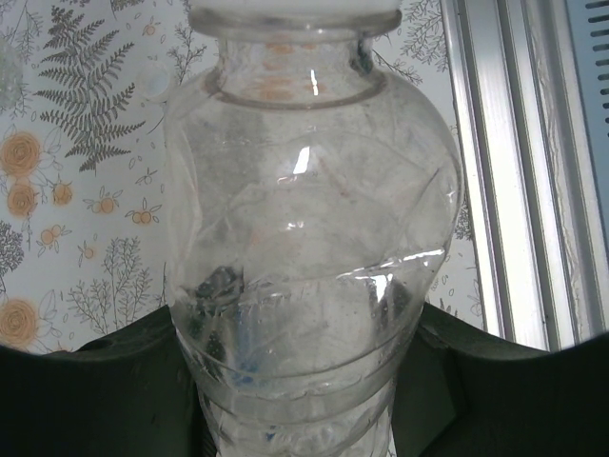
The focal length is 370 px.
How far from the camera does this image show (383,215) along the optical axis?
0.290 m

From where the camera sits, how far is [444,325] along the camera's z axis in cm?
8.7

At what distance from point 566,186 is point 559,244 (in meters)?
0.043

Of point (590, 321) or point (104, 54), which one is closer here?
point (590, 321)

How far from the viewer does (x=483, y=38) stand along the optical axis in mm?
286

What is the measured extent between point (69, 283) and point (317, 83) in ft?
0.880

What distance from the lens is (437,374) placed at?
0.232 feet

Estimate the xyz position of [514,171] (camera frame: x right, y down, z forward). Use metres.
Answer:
(0.159, -0.043, 0.276)

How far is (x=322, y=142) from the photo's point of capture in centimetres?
30.2

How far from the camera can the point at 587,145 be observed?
0.271 metres

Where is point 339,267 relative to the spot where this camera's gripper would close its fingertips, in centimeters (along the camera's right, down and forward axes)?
(2.9, 1.1, 14.1)

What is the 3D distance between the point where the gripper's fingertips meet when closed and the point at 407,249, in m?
0.160

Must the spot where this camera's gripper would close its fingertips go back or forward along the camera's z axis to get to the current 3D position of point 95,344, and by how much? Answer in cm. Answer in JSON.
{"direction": "back", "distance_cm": 7.3}

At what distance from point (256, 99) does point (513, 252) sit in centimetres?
23.5

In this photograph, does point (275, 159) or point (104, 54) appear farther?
point (104, 54)

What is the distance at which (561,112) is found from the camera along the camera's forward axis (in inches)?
10.83

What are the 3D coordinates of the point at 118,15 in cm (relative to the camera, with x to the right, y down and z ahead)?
(-16.2, -18.9, 32.7)

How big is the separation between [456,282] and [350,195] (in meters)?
0.102

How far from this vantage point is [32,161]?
326 mm

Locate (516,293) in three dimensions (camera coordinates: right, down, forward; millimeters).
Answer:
(157, 47, 270)

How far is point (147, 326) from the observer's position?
0.088m

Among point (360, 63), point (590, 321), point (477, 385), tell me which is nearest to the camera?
point (477, 385)

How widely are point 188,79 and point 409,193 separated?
0.208 metres

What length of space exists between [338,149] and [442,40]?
118mm

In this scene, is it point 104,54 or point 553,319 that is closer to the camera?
point 553,319

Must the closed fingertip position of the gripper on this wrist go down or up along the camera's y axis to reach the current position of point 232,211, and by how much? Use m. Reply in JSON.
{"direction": "up", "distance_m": 0.033}

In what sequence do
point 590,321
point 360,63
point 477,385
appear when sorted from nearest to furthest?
point 477,385 < point 590,321 < point 360,63
